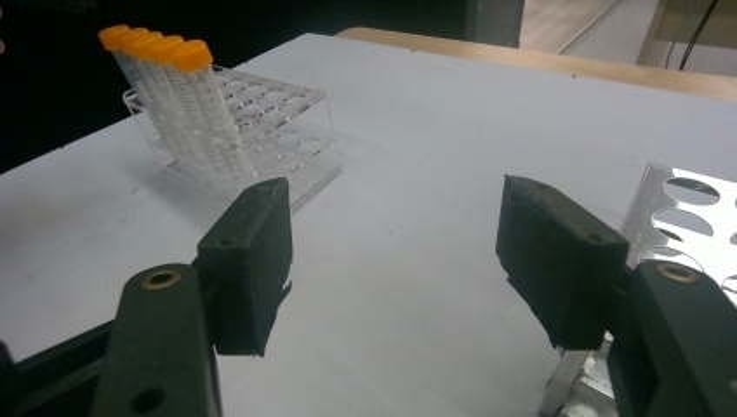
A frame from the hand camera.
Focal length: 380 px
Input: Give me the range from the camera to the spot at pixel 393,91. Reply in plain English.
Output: Along the camera's viewing axis, the spot at pixel 393,91 is 41.5 centimetres out.
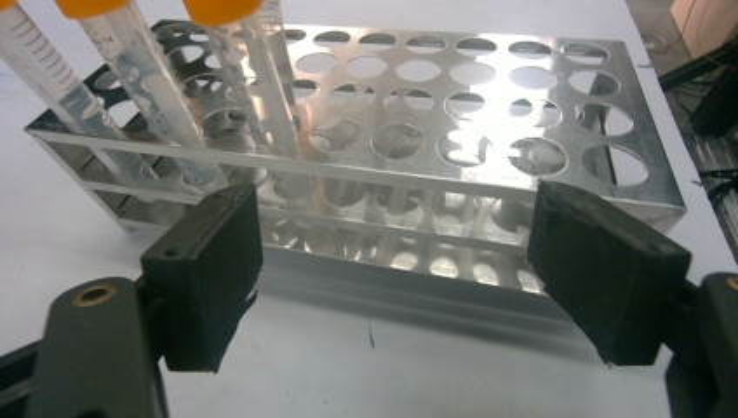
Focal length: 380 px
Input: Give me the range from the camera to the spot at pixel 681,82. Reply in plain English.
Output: Along the camera's viewing axis, the spot at pixel 681,82 is 119.1 centimetres out.
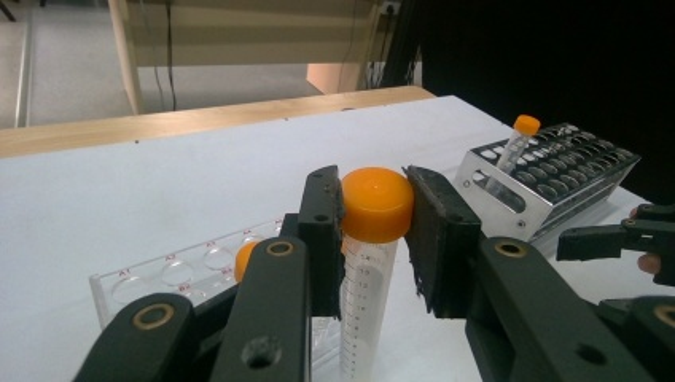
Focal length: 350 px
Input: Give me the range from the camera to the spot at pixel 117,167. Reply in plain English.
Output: Along the camera's viewing axis, the spot at pixel 117,167 is 36.3 centimetres out.
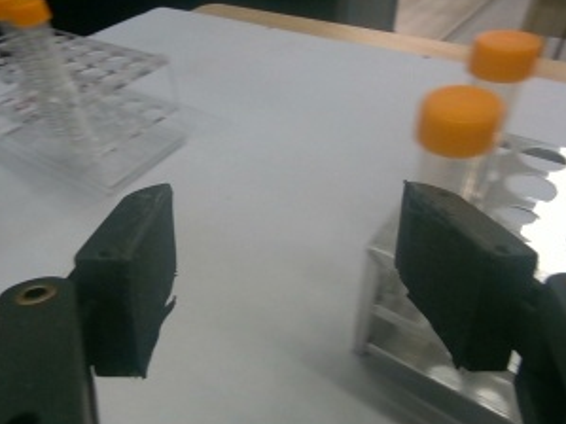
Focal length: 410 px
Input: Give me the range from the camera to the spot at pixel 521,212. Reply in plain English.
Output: Along the camera's viewing axis, the spot at pixel 521,212 is 15.6 centimetres out.
